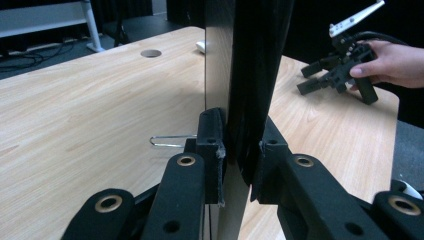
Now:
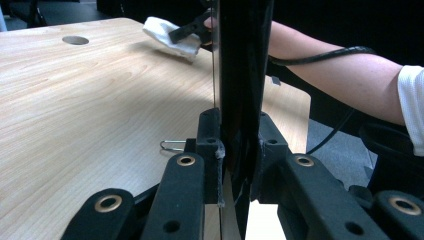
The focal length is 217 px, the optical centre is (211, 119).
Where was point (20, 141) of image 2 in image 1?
[112, 147]
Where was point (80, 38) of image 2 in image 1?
[154, 51]
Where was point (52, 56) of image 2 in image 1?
[133, 70]
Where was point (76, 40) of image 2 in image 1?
[151, 53]
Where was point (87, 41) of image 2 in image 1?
[160, 53]
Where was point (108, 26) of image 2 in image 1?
[177, 37]
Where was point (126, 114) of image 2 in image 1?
[194, 122]
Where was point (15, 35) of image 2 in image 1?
[107, 54]
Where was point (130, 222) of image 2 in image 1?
on the gripper
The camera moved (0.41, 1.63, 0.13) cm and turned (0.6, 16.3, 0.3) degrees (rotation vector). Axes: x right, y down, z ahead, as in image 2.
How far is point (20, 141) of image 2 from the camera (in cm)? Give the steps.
Same point in image 1: (112, 147)
Lens distortion: small
Without the rotation = (112, 147) rotated by (-0.6, -16.3, -0.3) degrees = (23, 156)
Parallax in y = 156 - 141 = 15 px
Pixels from centre = 156 - 119 = 37 px
Depth = (focal length × move down - pixels from centre × move ahead) / parallax = (217 × 1.63 - 37 × 0.13) / 15 = (353.71 - 4.81) / 15 = 348.9 / 15 = 23.3 cm
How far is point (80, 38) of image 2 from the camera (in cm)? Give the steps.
Same point in image 1: (154, 51)
Lens distortion: small
Without the rotation = (154, 51) rotated by (-0.6, -16.3, -0.3) degrees = (80, 45)
Parallax in y = 45 - 38 = 7 px, too small to triangulate
Estimated depth ≈ 47.4 cm
